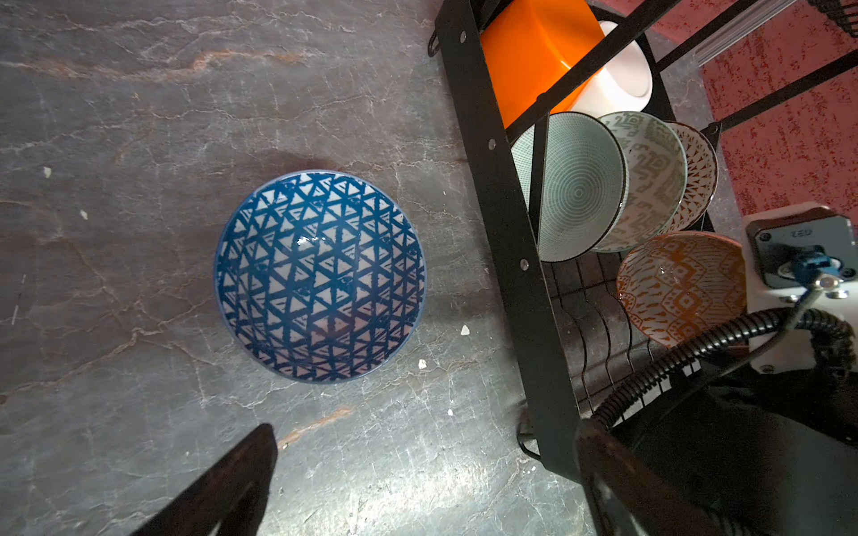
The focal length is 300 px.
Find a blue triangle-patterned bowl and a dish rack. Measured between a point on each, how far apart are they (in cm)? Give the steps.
Blue triangle-patterned bowl: pixel (320, 266), depth ≈ 21.8 cm
Dish rack: pixel (579, 345), depth ≈ 29.4 cm
Difference in the image plane ≈ 23.7 cm
Depth difference = 29.4 - 21.8 = 7.6 cm
Total distance = sqrt(difference in the image plane^2 + depth difference^2) = sqrt(23.7^2 + 7.6^2) = 24.9 cm
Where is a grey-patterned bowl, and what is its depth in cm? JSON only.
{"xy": [650, 144], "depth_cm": 27.7}
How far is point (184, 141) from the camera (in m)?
0.207
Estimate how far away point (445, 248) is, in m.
0.275
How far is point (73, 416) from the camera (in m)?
0.160
